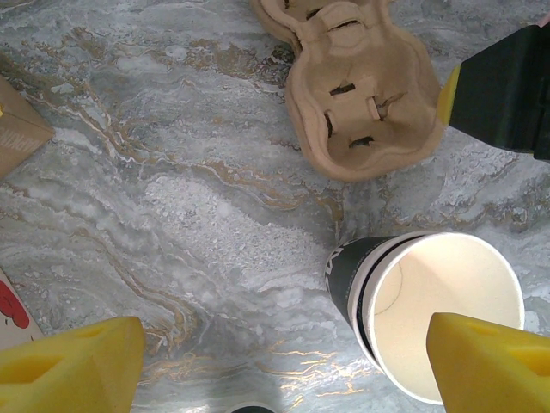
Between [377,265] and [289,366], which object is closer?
[377,265]

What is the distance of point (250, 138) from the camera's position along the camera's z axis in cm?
28.6

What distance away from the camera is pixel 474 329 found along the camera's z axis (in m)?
0.08

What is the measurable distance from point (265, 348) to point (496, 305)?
177mm

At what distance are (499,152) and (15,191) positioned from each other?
0.42m

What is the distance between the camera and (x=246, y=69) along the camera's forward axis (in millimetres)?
286

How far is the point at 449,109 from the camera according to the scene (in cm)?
19.9

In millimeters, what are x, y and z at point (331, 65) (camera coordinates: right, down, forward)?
(41, -111, 264)

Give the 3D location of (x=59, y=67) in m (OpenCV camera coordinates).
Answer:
(-0.174, -0.111, 0.264)

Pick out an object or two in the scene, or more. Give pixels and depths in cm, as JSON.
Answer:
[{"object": "coffee cup", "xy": [412, 301], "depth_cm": 26.0}]

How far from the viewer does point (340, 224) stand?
296mm

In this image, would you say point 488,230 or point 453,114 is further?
point 488,230

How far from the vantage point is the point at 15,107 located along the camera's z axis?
22.3 cm

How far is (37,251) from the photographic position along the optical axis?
0.26m

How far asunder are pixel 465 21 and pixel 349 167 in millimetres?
206

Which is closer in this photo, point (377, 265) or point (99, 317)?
point (377, 265)

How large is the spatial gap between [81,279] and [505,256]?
1.240 ft

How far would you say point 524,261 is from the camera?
32.3 cm
